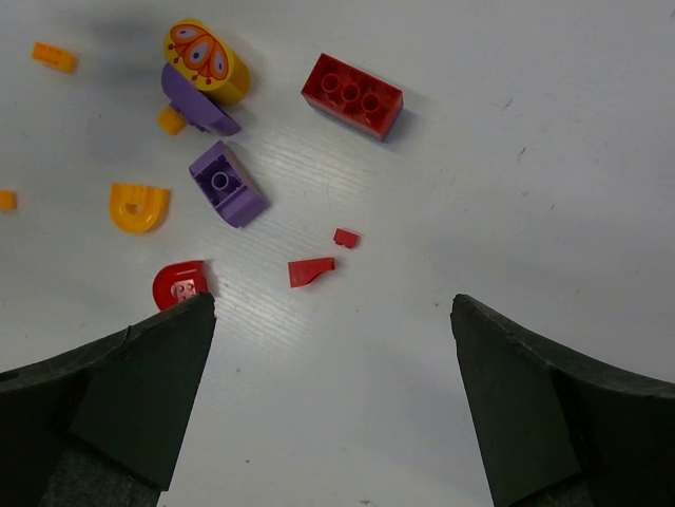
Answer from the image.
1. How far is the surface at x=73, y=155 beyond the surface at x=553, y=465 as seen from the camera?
around 0.280m
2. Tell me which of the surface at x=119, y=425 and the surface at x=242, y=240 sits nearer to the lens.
the surface at x=119, y=425
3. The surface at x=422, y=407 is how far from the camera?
around 0.300m
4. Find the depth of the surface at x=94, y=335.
around 0.349m
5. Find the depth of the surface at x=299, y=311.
around 0.317m
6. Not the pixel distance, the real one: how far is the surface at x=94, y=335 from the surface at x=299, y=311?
around 0.183m
